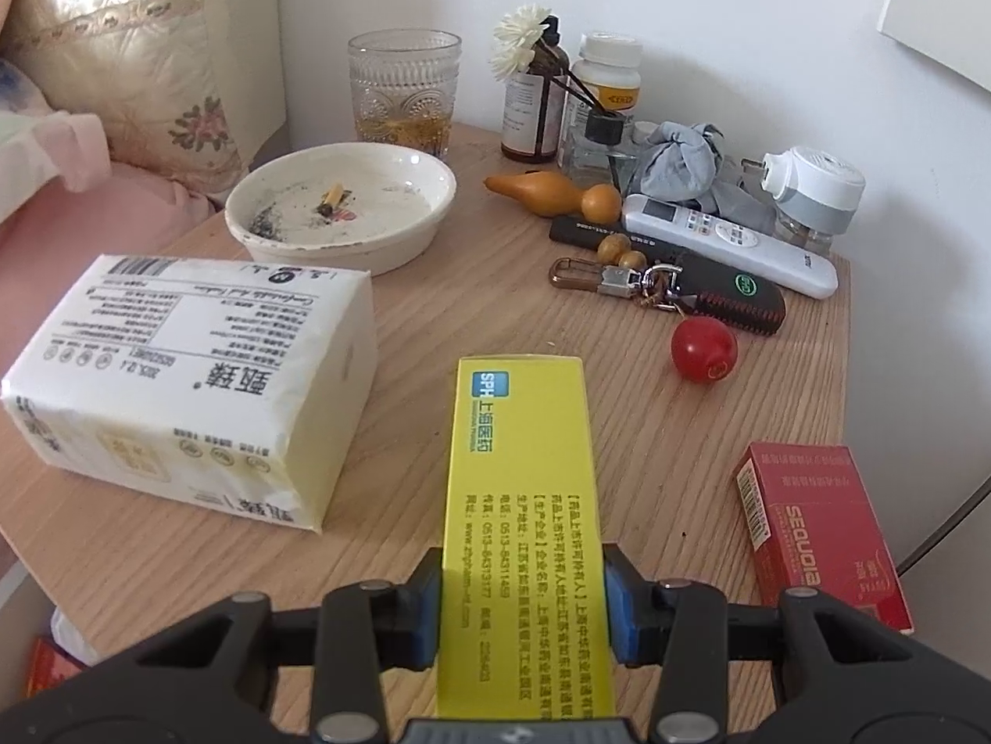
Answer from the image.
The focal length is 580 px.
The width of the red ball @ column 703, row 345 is 3 centimeters.
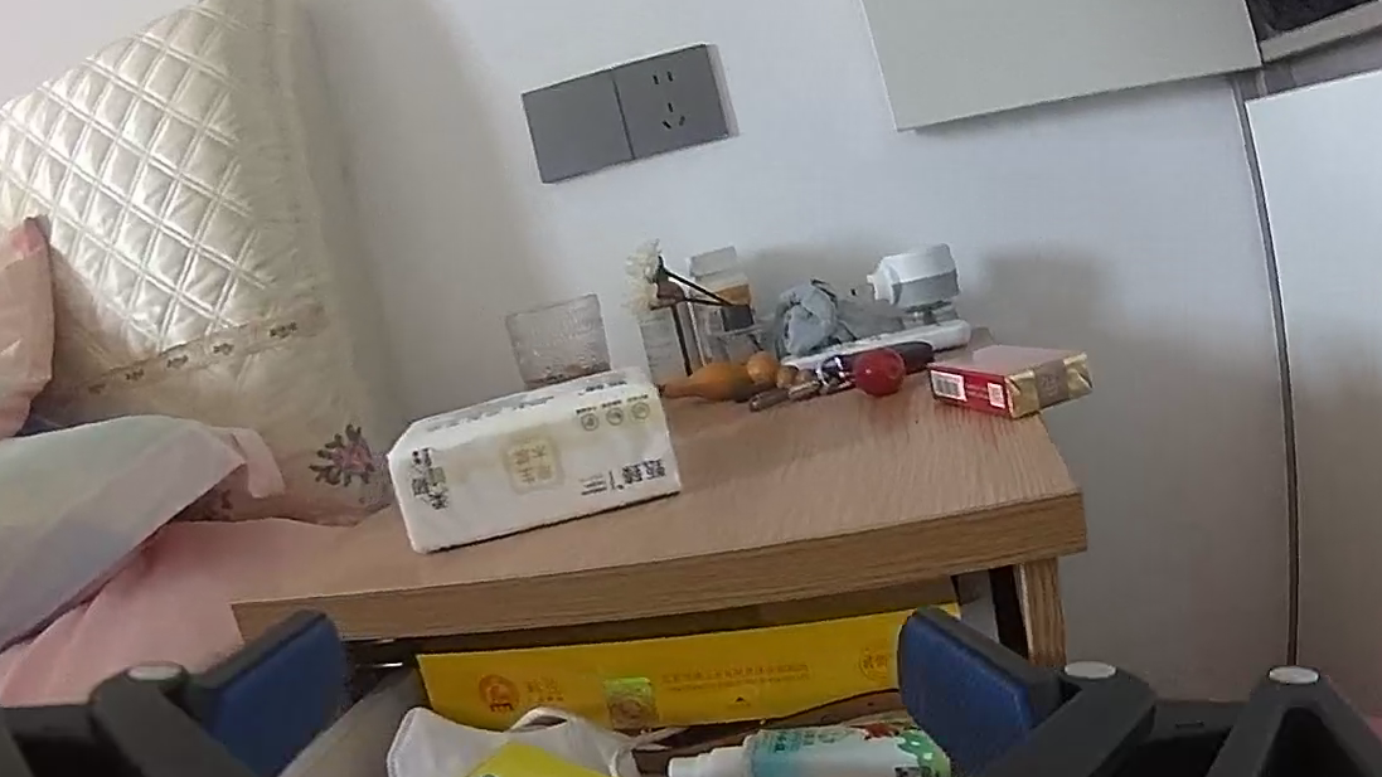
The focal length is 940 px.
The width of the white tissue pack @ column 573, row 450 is 7 centimeters.
